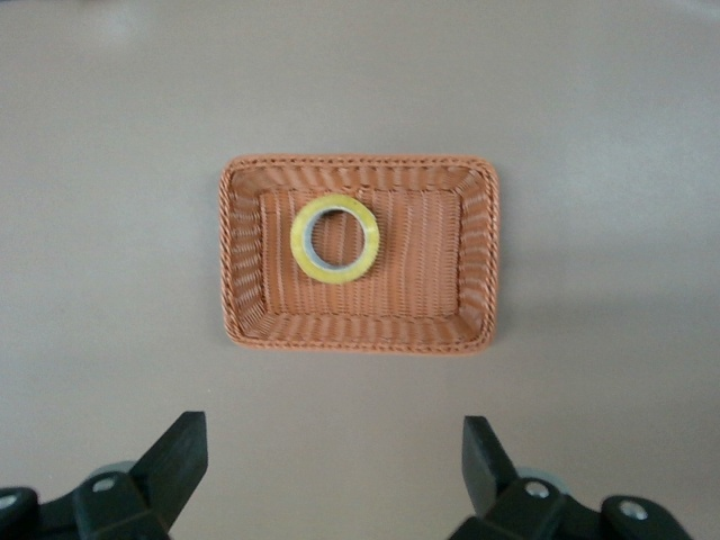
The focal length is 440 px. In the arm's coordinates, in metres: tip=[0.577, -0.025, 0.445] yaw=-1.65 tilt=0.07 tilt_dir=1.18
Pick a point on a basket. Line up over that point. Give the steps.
Basket: at (474, 259)
Spot straight below the gripper: (378, 298)
Offset right in the image ≈ 0.125 m
Offset up in the image ≈ 0.054 m
Image right, in the arm's axes = (cos(yaw), sin(yaw)) = (cos(-1.65), sin(-1.65)) = (-0.079, -0.997)
Image up, in the arm's axes = (-sin(yaw), cos(yaw)) = (0.997, -0.079)
Move = offset right × image right + offset up × image up = 0.125 × (-0.079, -0.997) + 0.054 × (0.997, -0.079) = (0.044, -0.129) m
Target = tip + move = (0.577, -0.025) + (0.044, -0.129) = (0.621, -0.154) m
Length of the move = √(0.044² + (-0.129)²) = 0.136 m
Lined up already (within 0.02 m)? 0.136 ≥ 0.02, so no
